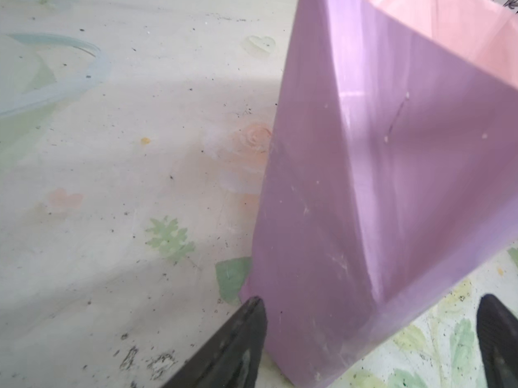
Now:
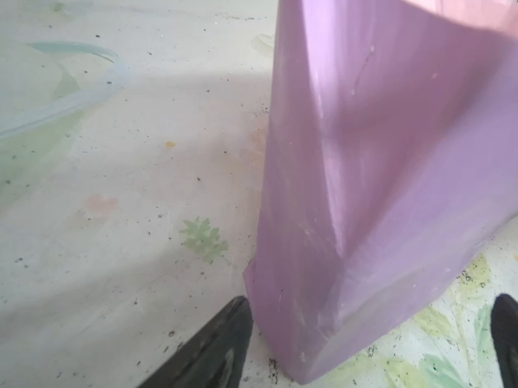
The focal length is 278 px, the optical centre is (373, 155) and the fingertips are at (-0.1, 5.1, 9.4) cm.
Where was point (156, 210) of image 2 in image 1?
[123, 208]
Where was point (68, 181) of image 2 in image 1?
[32, 174]
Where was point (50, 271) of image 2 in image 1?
[1, 266]
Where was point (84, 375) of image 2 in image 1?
[24, 377]
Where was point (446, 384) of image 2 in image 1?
out of view
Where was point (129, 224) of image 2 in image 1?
[92, 220]
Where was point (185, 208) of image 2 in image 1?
[154, 207]
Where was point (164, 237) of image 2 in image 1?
[128, 235]
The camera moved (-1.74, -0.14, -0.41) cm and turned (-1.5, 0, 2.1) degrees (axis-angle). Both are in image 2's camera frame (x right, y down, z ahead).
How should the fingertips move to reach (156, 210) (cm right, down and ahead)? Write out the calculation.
Match in image 1: (123, 208)
Lens distortion: small
Corrected for the turn = (123, 208) rotated by (1.5, 0, -2.1) degrees = (126, 210)
Parallax in x = 126 - 156 = -30 px
Pixels from centre = 126 - 373 = -247 px
Depth = (focal length * move right - pixels from centre * move ahead) / parallax = (278 * (-1.74) - (-247) * (-0.41)) / (-30) = (-483.72 - 101.27) / (-30) = -584.99 / (-30) = 19.5 cm
Right of the camera ~ -15.2 cm
Down from the camera ~ 3.7 cm
From the fingertips = (right, down, depth) - fingertips = (-15.2, 3.7, 19.5) - (-0.1, 5.1, 9.4) = (-15.1, -1.4, 10.1) cm
Is that point where the fingertips would close? no
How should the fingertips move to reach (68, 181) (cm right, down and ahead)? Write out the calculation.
Match in image 1: (32, 174)
Lens distortion: small
Corrected for the turn = (32, 174) rotated by (1.5, 0, -2.1) degrees = (33, 179)
Parallax in x = 33 - 68 = -35 px
Pixels from centre = 33 - 373 = -340 px
Depth = (focal length * move right - pixels from centre * move ahead) / parallax = (278 * (-1.74) - (-340) * (-0.41)) / (-35) = (-483.72 - 139.4) / (-35) = -623.12 / (-35) = 17.8 cm
Right of the camera = (x - centre x) * depth / focal length = (68 - 373) * 17.8 / 278 = -19.5 cm
Down from the camera = (y - centre y) * depth / focal length = (181 - 155) * 17.8 / 278 = 1.7 cm
From the fingertips = (right, down, depth) - fingertips = (-19.5, 1.7, 17.8) - (-0.1, 5.1, 9.4) = (-19.4, -3.4, 8.4) cm
Is that point where the fingertips would close? no
